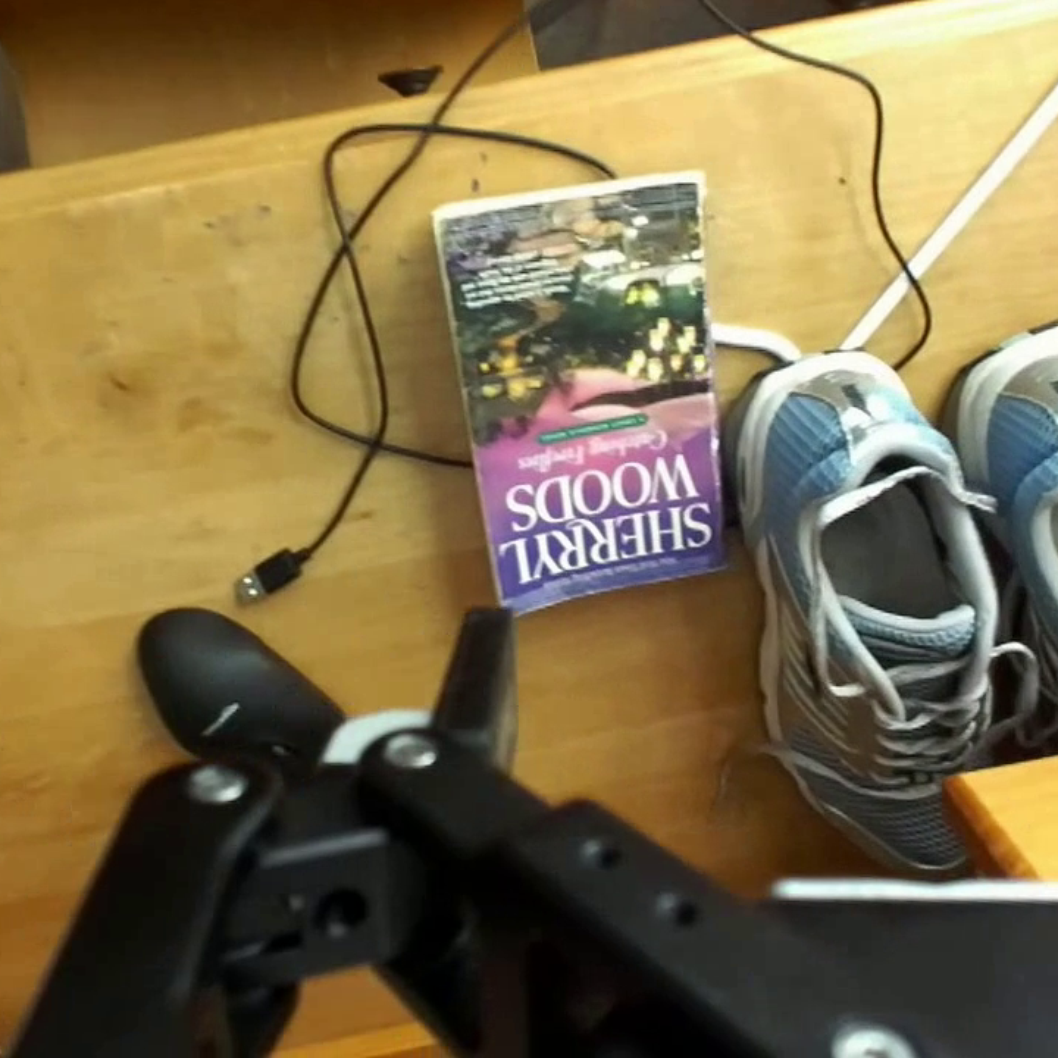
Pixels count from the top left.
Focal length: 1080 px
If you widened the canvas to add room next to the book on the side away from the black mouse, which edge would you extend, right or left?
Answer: right
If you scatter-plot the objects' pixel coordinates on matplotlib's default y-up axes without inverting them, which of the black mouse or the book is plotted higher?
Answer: the black mouse
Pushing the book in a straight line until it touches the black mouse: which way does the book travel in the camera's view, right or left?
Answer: left
